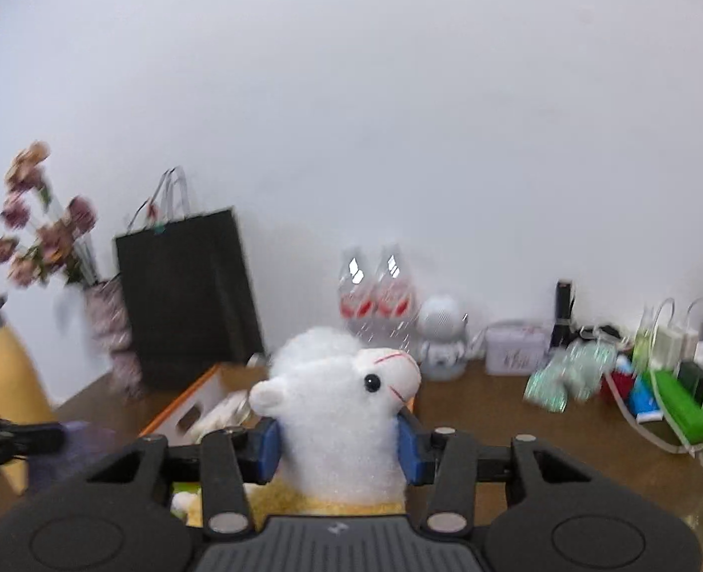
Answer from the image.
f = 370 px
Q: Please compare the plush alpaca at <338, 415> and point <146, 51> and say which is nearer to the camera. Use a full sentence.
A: Of the plush alpaca at <338, 415> and point <146, 51>, the shallower in depth is the plush alpaca at <338, 415>.
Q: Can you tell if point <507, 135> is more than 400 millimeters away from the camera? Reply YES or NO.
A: YES
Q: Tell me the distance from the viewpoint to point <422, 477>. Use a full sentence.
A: From where the picture was taken, point <422, 477> is about 92 millimeters away.
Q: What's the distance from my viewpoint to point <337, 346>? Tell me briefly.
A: The camera sees point <337, 346> at a depth of 142 millimeters.
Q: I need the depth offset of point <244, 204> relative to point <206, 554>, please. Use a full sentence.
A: The depth gap between point <206, 554> and the farther point <244, 204> is 636 millimeters.
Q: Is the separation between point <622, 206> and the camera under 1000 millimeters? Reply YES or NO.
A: YES
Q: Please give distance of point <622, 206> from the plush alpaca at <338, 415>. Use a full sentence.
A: Measured point to point, point <622, 206> and the plush alpaca at <338, 415> are 676 millimeters apart.
